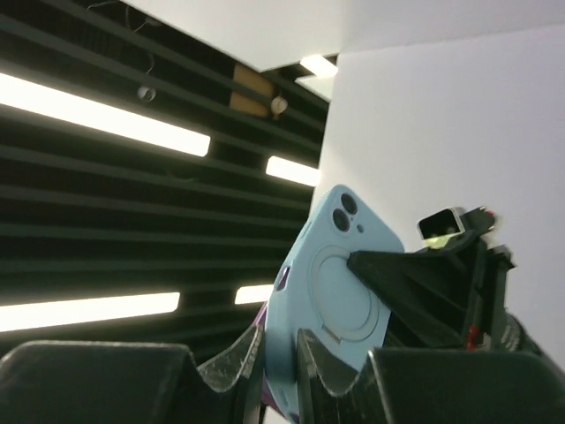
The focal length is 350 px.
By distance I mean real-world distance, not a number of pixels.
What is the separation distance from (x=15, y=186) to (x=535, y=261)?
2322 millimetres

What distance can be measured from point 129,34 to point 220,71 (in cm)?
62.2

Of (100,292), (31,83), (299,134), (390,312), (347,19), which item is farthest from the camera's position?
(299,134)

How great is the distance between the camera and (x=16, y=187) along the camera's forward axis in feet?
6.218

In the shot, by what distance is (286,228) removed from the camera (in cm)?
312.1

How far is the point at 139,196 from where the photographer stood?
92.23 inches

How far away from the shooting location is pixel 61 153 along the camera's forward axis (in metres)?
2.018

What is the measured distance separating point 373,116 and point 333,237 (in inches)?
23.63

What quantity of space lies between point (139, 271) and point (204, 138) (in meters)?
1.056

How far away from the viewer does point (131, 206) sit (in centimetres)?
228.2

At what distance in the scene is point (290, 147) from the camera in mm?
2911

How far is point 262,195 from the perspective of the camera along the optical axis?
9.569 feet

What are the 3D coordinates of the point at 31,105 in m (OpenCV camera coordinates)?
(-1.349, -0.569, 1.857)

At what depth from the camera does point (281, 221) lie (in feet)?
10.088

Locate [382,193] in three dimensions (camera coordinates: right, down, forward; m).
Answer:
(0.209, -0.035, 0.712)

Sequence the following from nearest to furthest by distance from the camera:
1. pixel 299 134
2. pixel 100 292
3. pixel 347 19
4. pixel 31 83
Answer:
pixel 347 19 < pixel 31 83 < pixel 100 292 < pixel 299 134

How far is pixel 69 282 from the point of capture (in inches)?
85.80

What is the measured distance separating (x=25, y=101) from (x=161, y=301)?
1556 millimetres

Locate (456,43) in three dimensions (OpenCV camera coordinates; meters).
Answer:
(0.323, -0.306, 0.630)

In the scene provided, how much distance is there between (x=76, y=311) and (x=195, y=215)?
99.1cm

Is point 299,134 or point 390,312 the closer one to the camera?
point 390,312

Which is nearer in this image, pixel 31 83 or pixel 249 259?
pixel 31 83

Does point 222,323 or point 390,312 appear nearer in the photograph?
point 390,312
